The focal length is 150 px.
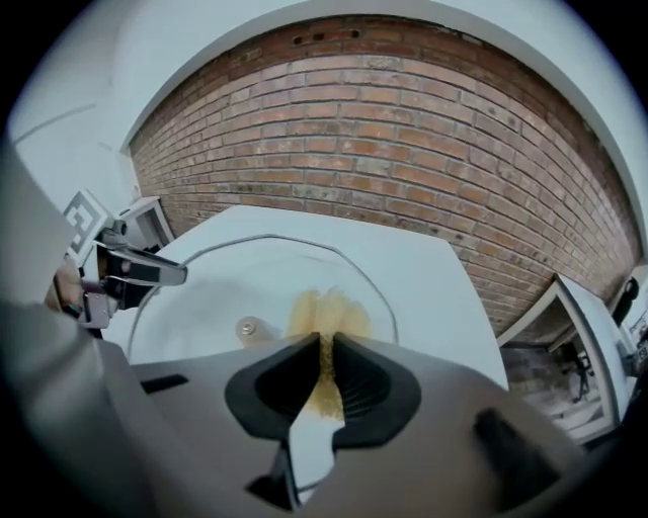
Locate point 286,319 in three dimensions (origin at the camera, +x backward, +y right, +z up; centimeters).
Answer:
(-21.1, -5.8, -8.8)

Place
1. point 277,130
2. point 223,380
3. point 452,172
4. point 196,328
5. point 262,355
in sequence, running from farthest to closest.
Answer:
point 277,130 > point 452,172 > point 196,328 > point 262,355 > point 223,380

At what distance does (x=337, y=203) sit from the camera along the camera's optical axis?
0.582 metres

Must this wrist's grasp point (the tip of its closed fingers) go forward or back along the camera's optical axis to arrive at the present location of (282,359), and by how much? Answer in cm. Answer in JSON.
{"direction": "back", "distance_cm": 4.0}

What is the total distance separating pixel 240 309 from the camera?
0.219m

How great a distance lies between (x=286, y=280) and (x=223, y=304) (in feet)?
0.380

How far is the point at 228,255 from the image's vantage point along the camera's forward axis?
322 millimetres

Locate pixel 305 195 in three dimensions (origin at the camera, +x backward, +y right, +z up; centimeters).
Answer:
(-60.4, -8.5, 26.4)

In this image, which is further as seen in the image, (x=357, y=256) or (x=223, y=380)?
(x=357, y=256)

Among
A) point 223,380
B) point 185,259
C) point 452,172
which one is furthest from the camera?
point 452,172

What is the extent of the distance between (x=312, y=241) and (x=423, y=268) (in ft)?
0.889

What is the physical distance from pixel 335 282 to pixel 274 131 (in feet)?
2.023

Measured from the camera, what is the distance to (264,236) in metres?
0.390

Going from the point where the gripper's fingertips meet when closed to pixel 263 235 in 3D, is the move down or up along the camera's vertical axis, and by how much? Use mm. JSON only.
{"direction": "up", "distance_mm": 118}

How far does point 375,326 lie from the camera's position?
20.8 centimetres

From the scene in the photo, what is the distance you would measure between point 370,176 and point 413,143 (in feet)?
0.602

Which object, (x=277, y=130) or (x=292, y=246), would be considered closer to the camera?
(x=292, y=246)

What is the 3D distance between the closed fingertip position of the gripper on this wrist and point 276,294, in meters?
0.158

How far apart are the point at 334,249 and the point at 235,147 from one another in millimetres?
693

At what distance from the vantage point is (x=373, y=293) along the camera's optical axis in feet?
0.837

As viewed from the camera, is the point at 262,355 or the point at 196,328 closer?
the point at 262,355

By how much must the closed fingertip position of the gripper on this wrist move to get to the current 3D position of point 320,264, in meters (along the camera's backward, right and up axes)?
(-0.202, -0.004, 0.042)

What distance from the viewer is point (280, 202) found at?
0.660 meters

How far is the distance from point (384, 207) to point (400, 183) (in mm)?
106

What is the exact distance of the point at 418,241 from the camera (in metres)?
0.406

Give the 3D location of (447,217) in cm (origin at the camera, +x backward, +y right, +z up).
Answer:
(-47.2, 45.2, 15.7)

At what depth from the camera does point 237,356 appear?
0.063 m
